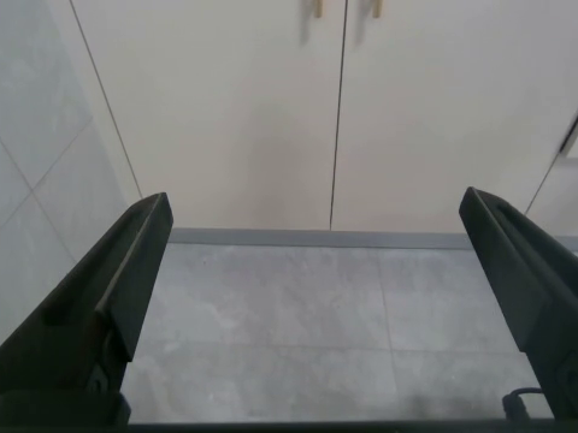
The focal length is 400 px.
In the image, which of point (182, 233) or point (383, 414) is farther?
point (182, 233)

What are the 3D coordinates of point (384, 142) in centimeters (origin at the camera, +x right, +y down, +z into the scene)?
(18.3, -14.1, 74.7)

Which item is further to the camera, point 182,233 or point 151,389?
point 182,233

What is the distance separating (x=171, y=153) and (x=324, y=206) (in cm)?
34.1

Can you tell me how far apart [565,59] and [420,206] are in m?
0.37

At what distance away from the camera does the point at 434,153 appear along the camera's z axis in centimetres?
76.1

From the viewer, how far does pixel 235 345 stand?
0.84 metres

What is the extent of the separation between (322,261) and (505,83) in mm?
560

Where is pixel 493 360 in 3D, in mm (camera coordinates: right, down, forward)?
(429, 303, 809)

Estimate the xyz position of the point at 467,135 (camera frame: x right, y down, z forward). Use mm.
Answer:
(335, -152, 730)

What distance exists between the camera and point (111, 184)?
785 millimetres

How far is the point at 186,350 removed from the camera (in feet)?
2.72

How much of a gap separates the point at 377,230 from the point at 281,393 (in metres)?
0.42

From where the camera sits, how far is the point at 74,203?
0.66m

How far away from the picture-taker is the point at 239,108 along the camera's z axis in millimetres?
703

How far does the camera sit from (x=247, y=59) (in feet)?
2.09

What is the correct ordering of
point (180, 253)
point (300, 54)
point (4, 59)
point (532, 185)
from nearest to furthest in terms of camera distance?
point (4, 59) → point (300, 54) → point (532, 185) → point (180, 253)

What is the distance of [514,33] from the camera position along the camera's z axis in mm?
598

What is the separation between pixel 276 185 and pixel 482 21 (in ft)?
1.52

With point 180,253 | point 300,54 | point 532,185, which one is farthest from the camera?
point 180,253

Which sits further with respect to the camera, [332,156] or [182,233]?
[182,233]

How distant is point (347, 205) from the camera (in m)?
0.87

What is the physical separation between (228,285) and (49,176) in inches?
18.79
